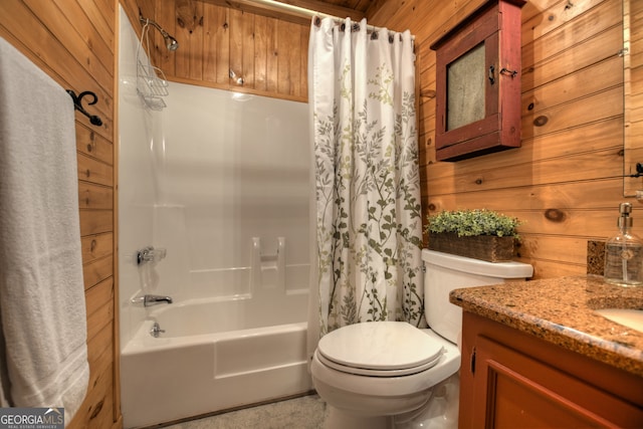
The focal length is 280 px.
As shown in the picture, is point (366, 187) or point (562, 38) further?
point (366, 187)

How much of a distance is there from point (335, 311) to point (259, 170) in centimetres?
128

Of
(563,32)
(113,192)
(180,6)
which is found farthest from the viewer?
(180,6)

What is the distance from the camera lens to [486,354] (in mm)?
595

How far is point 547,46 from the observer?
99 centimetres

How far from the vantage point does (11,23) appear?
0.67 m

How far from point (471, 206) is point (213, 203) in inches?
67.6

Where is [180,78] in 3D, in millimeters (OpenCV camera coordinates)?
(-1025, -985, 2006)

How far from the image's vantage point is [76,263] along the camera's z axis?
72cm

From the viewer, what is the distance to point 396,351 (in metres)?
1.03

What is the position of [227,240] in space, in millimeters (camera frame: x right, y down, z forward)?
(-721, 200, 2119)

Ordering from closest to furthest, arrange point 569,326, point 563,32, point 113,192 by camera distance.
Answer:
1. point 569,326
2. point 563,32
3. point 113,192

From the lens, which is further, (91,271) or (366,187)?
(366,187)

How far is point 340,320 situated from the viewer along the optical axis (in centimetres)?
144

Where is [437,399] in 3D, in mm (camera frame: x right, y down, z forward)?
(466, 743, 1110)

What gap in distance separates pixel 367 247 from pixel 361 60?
970 millimetres

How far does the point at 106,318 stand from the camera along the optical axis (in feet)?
3.86

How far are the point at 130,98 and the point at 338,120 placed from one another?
1093 mm

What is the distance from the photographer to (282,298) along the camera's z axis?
7.22ft

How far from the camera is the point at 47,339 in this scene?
0.58 meters

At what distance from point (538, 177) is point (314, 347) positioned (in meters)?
1.26

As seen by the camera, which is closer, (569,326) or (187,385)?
(569,326)

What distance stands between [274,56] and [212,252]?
163 centimetres
